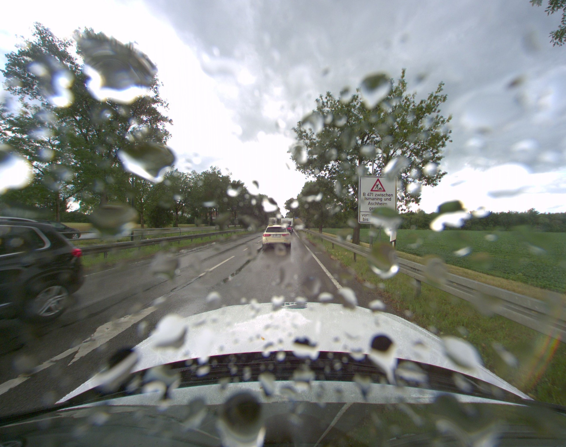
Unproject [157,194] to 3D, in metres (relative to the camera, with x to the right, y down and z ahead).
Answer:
(-25.72, -5.50, 42.25)

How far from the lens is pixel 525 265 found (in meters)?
13.5

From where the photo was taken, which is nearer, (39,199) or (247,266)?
(247,266)

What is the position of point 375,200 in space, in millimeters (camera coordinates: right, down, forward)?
(4658, -1155, 11154)

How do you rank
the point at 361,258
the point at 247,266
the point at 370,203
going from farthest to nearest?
the point at 370,203, the point at 361,258, the point at 247,266

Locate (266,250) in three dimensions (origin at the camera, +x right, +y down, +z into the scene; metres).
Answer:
(-1.22, 1.65, 12.56)

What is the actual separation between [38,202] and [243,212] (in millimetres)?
41699

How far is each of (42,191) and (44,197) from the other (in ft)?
4.02

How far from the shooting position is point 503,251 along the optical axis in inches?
822

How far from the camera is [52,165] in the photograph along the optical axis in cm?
2170

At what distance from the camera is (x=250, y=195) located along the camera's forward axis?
59535mm

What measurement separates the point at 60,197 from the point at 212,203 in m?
21.0

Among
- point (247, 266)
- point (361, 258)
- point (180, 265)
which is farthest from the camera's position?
point (361, 258)

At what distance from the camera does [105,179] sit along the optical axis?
23.5m

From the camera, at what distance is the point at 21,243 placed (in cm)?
331

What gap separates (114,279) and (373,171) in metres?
14.0

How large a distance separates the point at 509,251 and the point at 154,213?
170 feet

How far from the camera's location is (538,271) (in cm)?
1155

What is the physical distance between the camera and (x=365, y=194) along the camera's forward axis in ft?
36.7

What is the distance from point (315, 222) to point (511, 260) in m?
22.4

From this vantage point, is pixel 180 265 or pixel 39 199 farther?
pixel 39 199

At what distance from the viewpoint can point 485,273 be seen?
1157cm

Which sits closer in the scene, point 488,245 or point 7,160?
point 7,160
